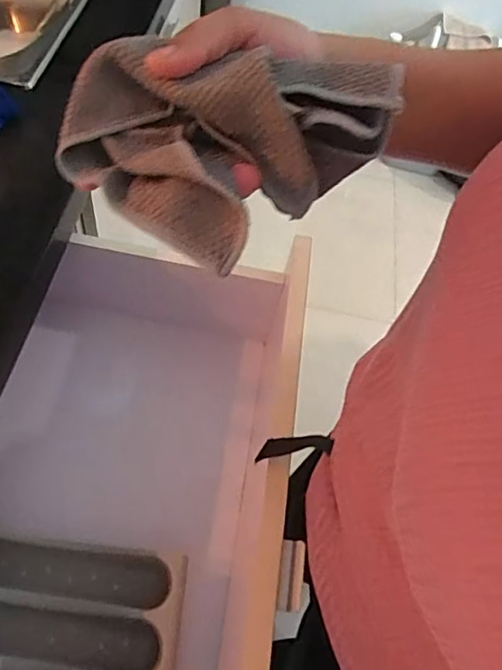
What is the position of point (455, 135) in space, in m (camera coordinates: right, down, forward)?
(0.132, -0.132, 0.357)

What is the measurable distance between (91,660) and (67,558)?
0.334ft

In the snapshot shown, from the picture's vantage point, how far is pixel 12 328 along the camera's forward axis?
1.640 ft

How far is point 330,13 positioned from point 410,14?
0.952 ft

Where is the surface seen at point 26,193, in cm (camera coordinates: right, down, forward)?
(-24.6, -15.6, 54.9)

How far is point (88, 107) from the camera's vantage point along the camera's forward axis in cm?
25.2

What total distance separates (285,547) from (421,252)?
1212 millimetres

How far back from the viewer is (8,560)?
594 mm

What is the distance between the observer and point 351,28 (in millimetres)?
1503

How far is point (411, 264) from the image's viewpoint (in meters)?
1.53

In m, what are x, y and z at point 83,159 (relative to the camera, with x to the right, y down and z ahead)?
(-0.084, -0.089, 0.253)

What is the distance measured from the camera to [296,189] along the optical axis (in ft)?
0.82

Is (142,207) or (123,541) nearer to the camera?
(142,207)

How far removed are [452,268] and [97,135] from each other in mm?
187

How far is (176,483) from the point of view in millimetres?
683

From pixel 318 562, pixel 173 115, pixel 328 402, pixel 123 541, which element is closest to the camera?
pixel 173 115

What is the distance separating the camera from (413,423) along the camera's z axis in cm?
26.4

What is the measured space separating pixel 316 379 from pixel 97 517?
0.84 metres

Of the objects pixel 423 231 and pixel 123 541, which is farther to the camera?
pixel 423 231

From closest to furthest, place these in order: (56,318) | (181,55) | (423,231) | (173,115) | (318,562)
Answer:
(181,55), (173,115), (318,562), (56,318), (423,231)

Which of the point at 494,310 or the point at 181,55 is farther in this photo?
the point at 494,310

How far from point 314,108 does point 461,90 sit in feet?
0.53

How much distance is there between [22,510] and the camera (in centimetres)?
62.4
